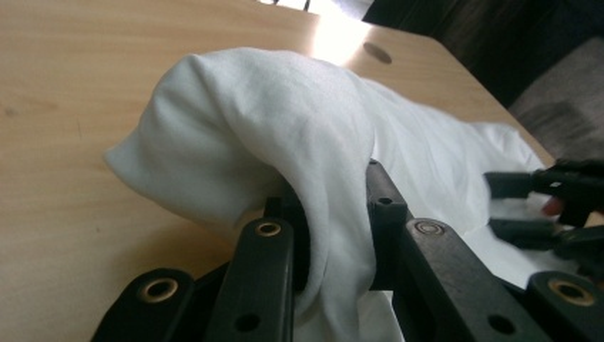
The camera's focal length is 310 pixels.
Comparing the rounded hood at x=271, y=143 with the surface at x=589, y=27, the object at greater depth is the surface at x=589, y=27.
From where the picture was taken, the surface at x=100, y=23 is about two hundred fifty-four millimetres away.
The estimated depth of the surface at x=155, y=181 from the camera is ninety-nine millimetres.
